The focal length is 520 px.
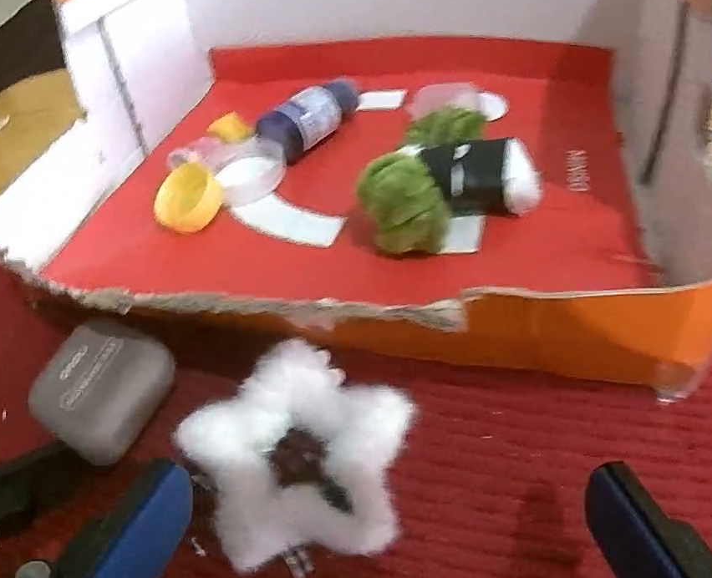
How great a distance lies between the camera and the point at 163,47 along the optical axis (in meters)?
0.278

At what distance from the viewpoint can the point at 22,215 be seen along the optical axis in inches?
7.96

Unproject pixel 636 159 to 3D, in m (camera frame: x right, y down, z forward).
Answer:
(0.132, -0.064, 0.215)

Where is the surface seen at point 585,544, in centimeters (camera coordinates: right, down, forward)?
(6.0, 6.6, 11.3)

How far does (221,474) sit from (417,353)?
6.7 centimetres

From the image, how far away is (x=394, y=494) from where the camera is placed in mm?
132

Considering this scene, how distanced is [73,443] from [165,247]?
9.6cm

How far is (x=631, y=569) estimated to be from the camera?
3.06 inches

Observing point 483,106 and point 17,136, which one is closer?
point 483,106

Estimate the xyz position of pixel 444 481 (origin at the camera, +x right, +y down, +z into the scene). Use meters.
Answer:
(0.024, 0.052, 0.133)

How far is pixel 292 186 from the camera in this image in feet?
0.765

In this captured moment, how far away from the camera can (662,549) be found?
0.070 metres

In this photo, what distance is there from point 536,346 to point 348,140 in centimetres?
16.7

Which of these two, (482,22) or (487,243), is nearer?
(487,243)

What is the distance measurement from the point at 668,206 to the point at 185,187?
0.199 m

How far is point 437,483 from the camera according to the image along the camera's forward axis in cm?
13.3

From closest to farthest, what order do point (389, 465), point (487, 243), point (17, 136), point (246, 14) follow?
point (389, 465)
point (487, 243)
point (246, 14)
point (17, 136)

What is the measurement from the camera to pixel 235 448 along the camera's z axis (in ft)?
0.440

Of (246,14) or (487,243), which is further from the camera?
(246,14)

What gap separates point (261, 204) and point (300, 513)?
0.466ft

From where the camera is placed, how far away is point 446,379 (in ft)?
0.505

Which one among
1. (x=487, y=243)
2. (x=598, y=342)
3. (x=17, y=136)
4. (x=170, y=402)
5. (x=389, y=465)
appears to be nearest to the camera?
(x=598, y=342)

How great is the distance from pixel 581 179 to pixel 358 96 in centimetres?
12.4
